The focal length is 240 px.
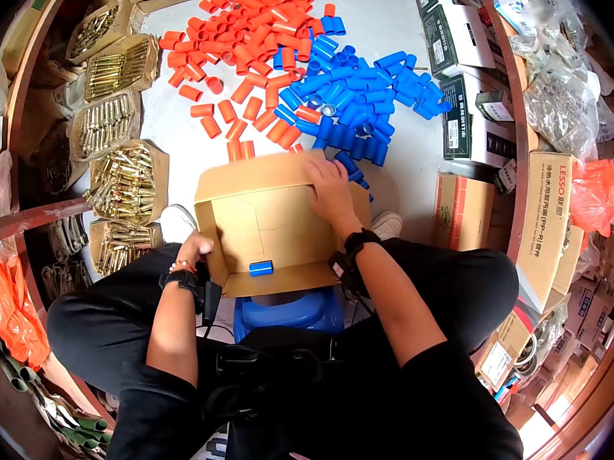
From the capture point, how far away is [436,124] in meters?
0.549

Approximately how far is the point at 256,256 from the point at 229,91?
0.397 metres

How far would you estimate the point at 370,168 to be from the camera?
537 millimetres

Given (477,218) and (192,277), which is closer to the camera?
(192,277)

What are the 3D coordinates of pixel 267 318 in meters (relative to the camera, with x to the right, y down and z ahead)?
(-0.079, 0.181, 0.454)

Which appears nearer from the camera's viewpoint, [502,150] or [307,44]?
[307,44]

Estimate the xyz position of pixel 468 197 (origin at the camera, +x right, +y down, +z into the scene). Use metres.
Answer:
(0.413, -0.084, 0.498)

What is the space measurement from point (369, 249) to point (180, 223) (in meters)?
0.394

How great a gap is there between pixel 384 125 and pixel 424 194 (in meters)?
0.225

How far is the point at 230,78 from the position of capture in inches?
17.41

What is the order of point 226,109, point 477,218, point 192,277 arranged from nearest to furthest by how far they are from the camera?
1. point 192,277
2. point 226,109
3. point 477,218

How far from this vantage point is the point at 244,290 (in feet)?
1.627

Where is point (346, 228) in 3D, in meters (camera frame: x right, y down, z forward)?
(0.068, -0.002, 0.399)

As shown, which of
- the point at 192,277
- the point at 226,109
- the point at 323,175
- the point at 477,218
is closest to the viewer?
the point at 192,277

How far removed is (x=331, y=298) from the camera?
1.635 feet

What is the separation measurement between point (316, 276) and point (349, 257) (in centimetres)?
18.5

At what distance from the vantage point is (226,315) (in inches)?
23.60

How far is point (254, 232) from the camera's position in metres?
0.536

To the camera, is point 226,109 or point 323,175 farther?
point 226,109

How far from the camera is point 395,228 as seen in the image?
1.841ft

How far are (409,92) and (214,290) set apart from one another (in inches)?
24.29

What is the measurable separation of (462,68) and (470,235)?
17.41 inches

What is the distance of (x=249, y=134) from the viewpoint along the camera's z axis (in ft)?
1.601
